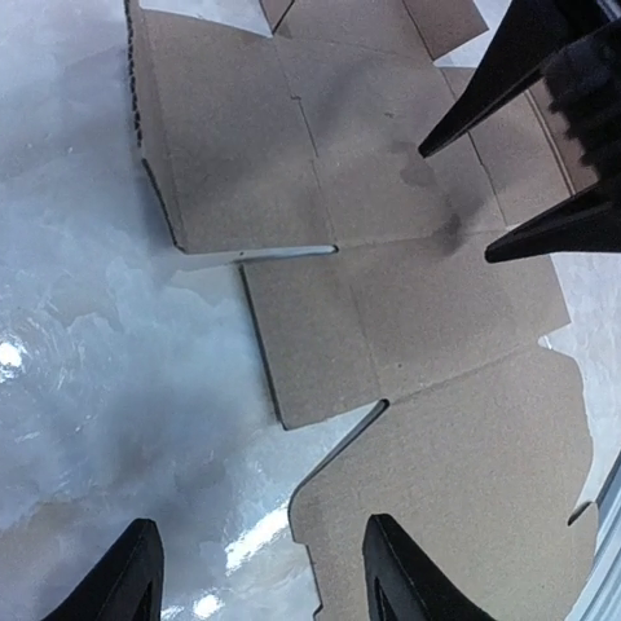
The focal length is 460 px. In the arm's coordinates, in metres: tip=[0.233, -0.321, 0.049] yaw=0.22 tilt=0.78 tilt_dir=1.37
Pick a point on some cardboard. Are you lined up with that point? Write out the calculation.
Cardboard: pixel (478, 462)
Going straight down, the gripper lands at: (210, 507)
Gap right in the image ≈ 0.116 m
Gap up in the image ≈ 0.003 m
Image right, in the arm's axes = (cos(yaw), sin(yaw)) = (cos(0.22), sin(0.22)) = (0.976, 0.218)
Image up, in the arm's axes = (-sin(yaw), cos(yaw)) = (-0.218, 0.976)
Move = gap right * image right + gap up * image up = 0.116 * (0.976, 0.218) + 0.003 * (-0.218, 0.976) = (0.113, 0.028) m
Target = tip + move = (0.233, -0.321) + (0.113, 0.028) = (0.346, -0.293) m
Length of the move = sqrt(0.113^2 + 0.028^2) = 0.116 m
Lined up (within 0.02 m)? 0.116 >= 0.02, so no
